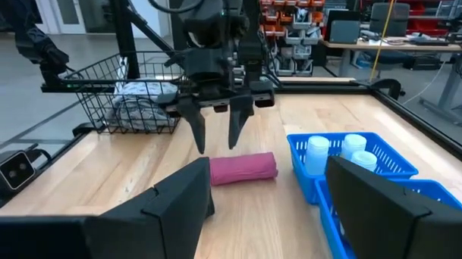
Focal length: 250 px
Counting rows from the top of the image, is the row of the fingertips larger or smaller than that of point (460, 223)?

smaller

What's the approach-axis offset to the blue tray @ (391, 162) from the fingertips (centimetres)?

about 23.0cm

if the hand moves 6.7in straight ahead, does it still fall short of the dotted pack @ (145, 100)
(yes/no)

yes

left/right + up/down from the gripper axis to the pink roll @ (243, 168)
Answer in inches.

left by 0.5in, down by 5.6in

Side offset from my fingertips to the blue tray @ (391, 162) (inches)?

right by 8.4in

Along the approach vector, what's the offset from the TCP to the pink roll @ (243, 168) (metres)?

about 0.235m

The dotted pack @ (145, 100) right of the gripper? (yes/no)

no

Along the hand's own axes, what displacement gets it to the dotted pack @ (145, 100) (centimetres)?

left by 20.6cm, down by 7.2cm, forward by 37.6cm

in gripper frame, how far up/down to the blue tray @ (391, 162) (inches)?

down by 5.1in

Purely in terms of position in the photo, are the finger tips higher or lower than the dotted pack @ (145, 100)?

lower

